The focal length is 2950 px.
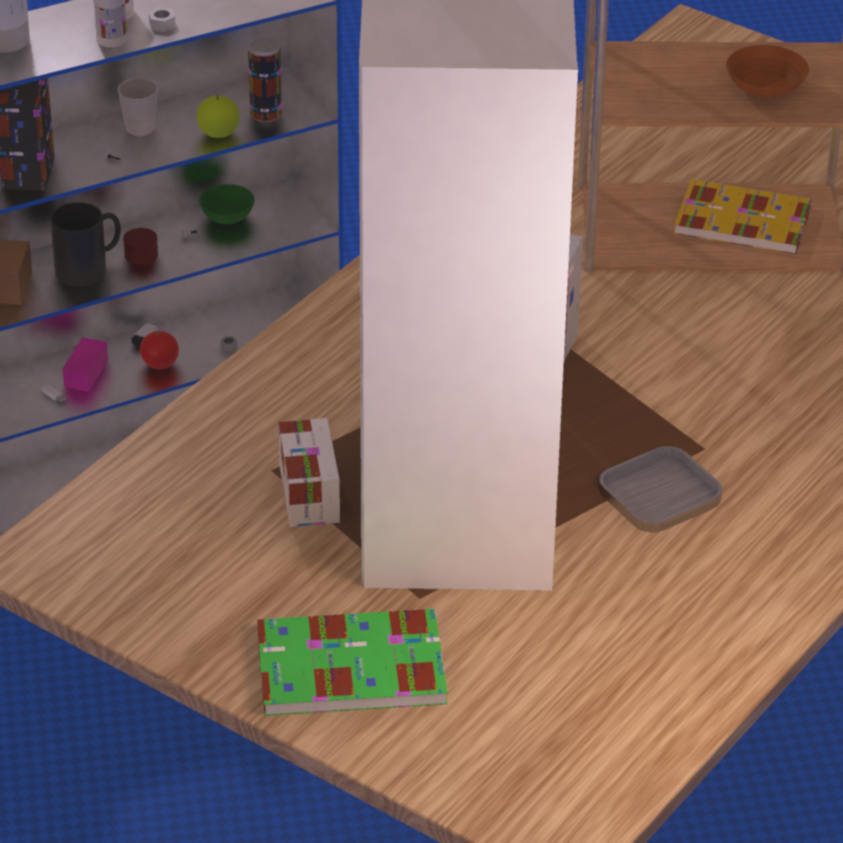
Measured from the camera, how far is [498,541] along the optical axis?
3.596m

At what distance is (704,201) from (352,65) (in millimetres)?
2128

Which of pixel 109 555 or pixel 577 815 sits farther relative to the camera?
pixel 109 555

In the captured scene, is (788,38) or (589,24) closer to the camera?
(589,24)

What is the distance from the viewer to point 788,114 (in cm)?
403.4

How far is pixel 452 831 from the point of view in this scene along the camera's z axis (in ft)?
10.927

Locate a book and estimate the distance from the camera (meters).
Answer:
(743, 216), 4.237 meters

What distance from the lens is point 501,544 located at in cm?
359.9

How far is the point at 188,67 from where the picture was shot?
488.8 centimetres

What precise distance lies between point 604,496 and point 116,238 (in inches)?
55.47

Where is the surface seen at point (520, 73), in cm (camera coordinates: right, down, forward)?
(10.6, -37.4, 317.6)

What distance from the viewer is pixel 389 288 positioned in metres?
3.358

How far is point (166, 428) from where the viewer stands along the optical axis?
3.885 meters

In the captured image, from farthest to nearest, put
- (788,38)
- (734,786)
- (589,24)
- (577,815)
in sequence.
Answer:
(788,38), (734,786), (589,24), (577,815)

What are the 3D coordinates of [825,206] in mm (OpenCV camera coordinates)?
(586, -311, 4284)

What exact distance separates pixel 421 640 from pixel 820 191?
3.724ft

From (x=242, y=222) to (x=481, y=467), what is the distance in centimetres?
159.3

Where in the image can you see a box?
(308, 472)

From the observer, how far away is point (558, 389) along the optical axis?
3.446 meters
